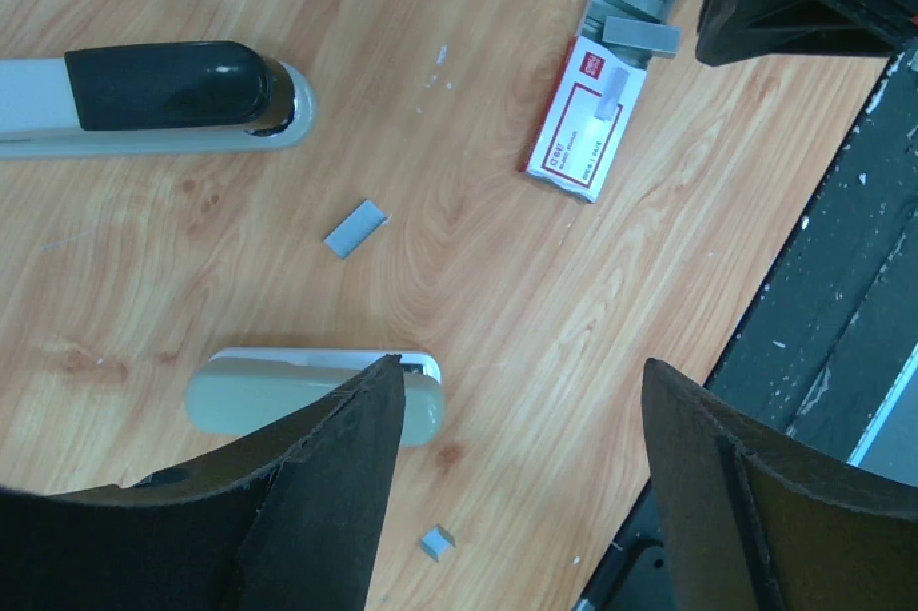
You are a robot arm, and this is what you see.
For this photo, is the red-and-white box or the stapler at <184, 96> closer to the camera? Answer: The stapler.
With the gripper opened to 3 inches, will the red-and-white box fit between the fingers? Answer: Yes.
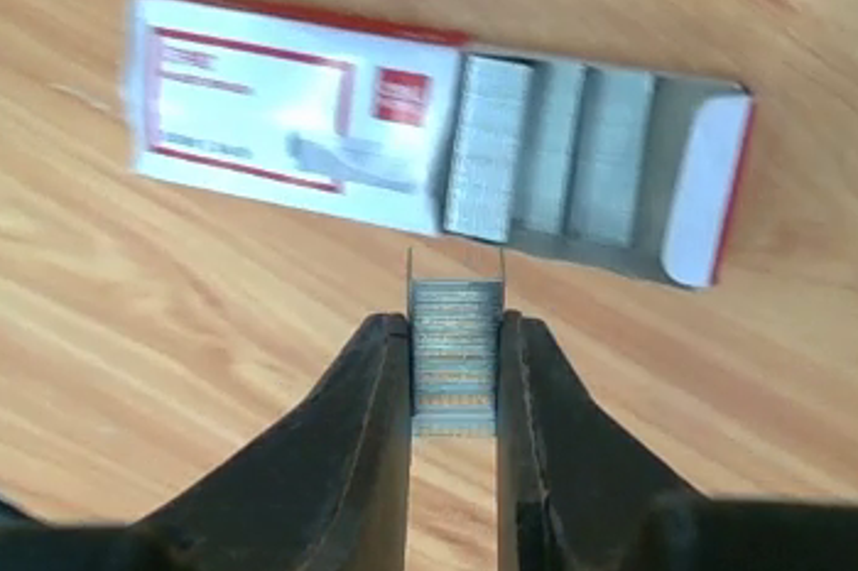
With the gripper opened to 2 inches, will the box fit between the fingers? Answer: Yes.
